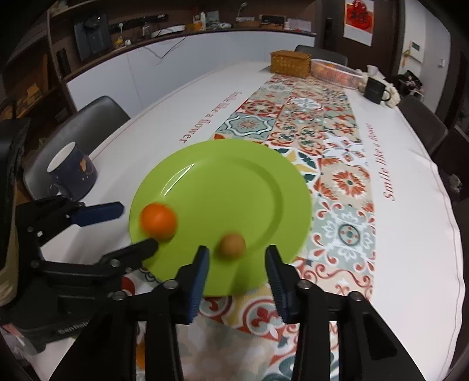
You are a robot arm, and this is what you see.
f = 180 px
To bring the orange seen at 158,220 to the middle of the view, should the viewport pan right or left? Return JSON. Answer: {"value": "left"}
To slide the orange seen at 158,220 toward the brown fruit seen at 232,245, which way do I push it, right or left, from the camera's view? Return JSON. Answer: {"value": "right"}
